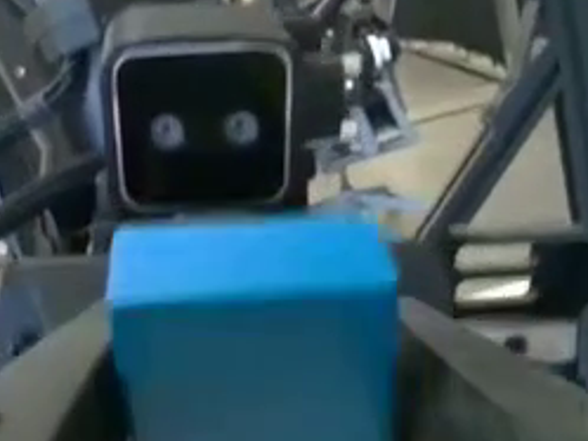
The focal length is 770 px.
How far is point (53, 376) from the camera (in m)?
0.078
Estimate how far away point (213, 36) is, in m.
0.179
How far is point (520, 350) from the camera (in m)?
0.177
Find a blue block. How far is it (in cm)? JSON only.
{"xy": [253, 303], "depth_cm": 8.0}
